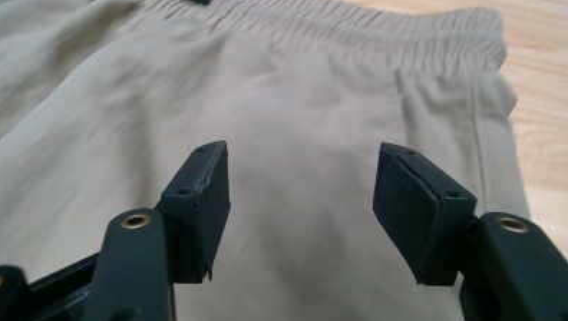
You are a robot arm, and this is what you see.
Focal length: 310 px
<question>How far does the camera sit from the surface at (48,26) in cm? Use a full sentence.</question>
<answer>The estimated depth of the surface at (48,26) from the camera is 19.1 centimetres.</answer>
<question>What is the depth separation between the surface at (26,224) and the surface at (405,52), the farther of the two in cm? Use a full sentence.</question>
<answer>The additional distance from the camera to the surface at (405,52), beyond the surface at (26,224), is 6.7 centimetres.</answer>
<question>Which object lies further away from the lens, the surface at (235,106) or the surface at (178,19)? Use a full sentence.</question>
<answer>Between the surface at (178,19) and the surface at (235,106), the one that lies farther from the camera is the surface at (178,19).</answer>
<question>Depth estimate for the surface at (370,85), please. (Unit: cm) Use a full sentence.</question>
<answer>The image puts the surface at (370,85) at a depth of 17.2 centimetres.</answer>
